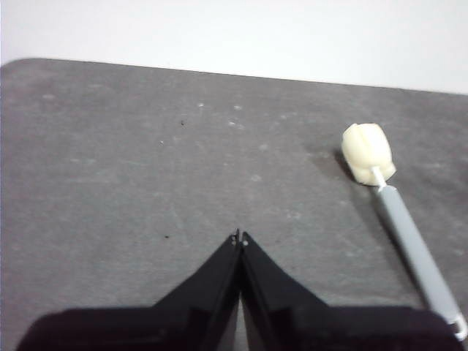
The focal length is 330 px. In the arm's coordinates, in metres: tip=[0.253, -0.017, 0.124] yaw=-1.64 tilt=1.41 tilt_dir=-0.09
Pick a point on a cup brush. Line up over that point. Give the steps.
Cup brush: at (398, 219)
Going straight down, the gripper lands: below the image
Gap right in the image: about 0.167 m
Gap up in the image: about 0.159 m
Image right, in the arm's axes = (cos(yaw), sin(yaw)) = (cos(-1.64), sin(-1.64)) = (-0.069, -0.998)
Image up, in the arm's axes = (-sin(yaw), cos(yaw)) = (0.998, -0.069)
Move = gap right * image right + gap up * image up = 0.167 * (-0.069, -0.998) + 0.159 * (0.998, -0.069) = (0.147, -0.178) m
Goal = tip + move = (0.253, -0.017) + (0.147, -0.178) = (0.400, -0.195) m
Distance to move = sqrt(0.147^2 + (-0.178)^2) = 0.231 m
Lined up to begin with (within 0.02 m)? 0.231 >= 0.02, so no
